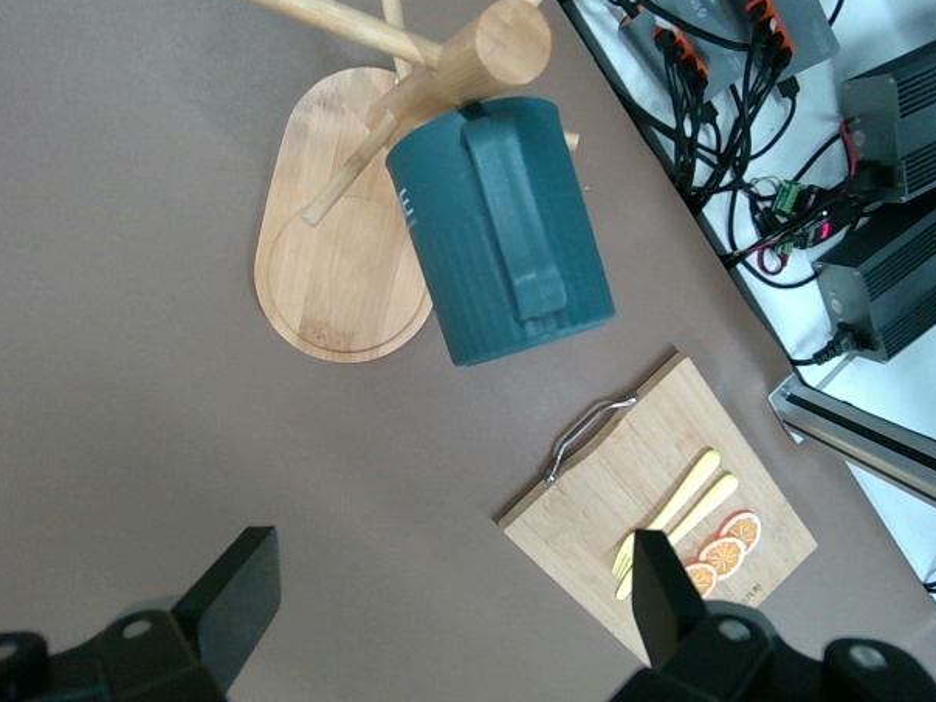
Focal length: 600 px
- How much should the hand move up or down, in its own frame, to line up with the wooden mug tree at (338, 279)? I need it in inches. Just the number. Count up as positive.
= +3.1
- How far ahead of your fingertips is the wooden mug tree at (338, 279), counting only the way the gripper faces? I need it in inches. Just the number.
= 11.7
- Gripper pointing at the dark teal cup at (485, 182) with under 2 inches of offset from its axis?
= no
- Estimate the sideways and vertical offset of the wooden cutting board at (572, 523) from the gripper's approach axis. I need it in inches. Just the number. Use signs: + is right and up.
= (+3.4, -5.9)
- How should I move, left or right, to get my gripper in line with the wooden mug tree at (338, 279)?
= left
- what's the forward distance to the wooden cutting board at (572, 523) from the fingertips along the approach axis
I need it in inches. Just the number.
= 15.6
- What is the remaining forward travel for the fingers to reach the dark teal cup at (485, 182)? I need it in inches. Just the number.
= 2.3
